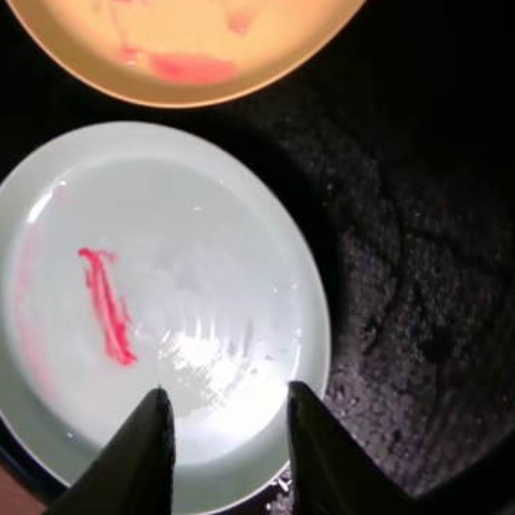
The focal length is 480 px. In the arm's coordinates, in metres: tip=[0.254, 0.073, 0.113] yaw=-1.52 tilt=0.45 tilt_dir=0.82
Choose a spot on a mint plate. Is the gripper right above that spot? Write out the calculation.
Mint plate: pixel (147, 304)
Spot straight below the gripper: (303, 302)
Offset right in the picture ≈ -0.076 m
Offset up in the picture ≈ -0.008 m
Picture right, in the arm's axes = (cos(yaw), sin(yaw)) = (cos(-1.52), sin(-1.52)) = (0.051, -0.999)
Picture up, in the arm's axes = (-sin(yaw), cos(yaw)) = (0.999, 0.051)
Move = offset right * picture right + offset up * picture up = -0.076 * (0.051, -0.999) + (-0.008) * (0.999, 0.051) = (-0.012, 0.076) m
Goal = tip + move = (0.254, 0.073) + (-0.012, 0.076) = (0.242, 0.149) m
Length of the move = sqrt((-0.012)^2 + 0.076^2) = 0.077 m
Lined up (within 0.02 m)? 0.077 >= 0.02, so no
